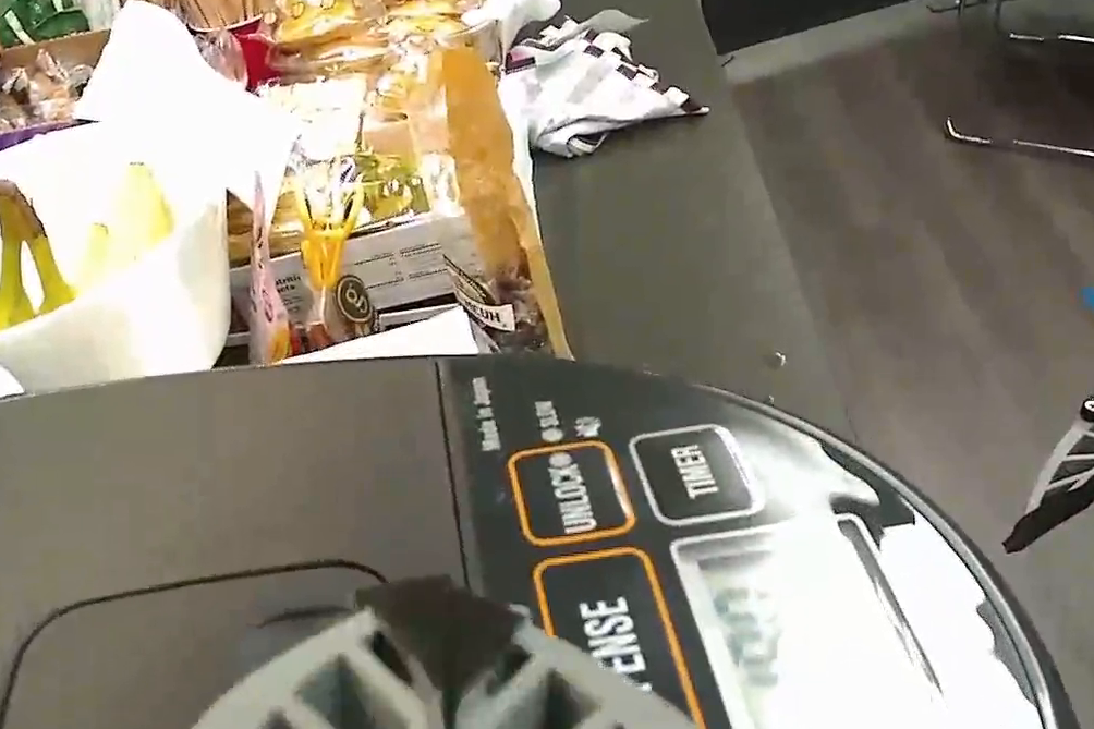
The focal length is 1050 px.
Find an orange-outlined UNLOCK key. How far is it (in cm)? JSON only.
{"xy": [571, 485], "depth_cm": 17.6}
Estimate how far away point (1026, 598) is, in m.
1.47
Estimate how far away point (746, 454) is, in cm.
17.7
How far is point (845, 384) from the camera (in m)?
1.91
